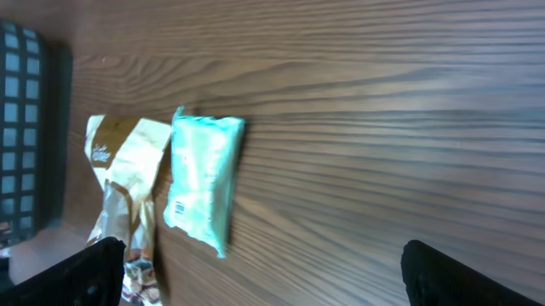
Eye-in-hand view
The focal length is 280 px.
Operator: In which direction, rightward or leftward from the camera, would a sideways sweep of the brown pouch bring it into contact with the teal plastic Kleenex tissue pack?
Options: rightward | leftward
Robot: rightward
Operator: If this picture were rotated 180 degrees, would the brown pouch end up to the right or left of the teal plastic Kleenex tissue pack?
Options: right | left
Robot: right
